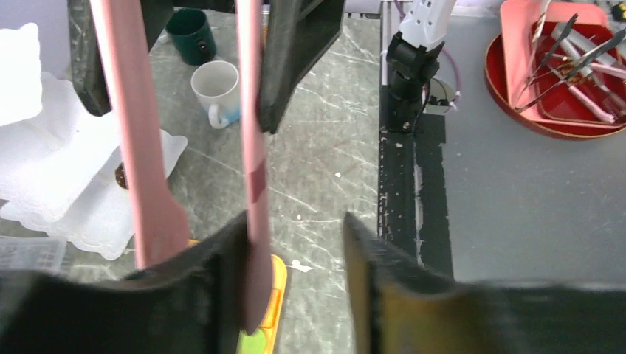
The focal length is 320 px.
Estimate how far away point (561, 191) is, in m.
0.558
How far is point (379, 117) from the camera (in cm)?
63.8
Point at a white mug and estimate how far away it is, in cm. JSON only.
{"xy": [215, 75], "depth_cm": 60.4}
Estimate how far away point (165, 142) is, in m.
0.601
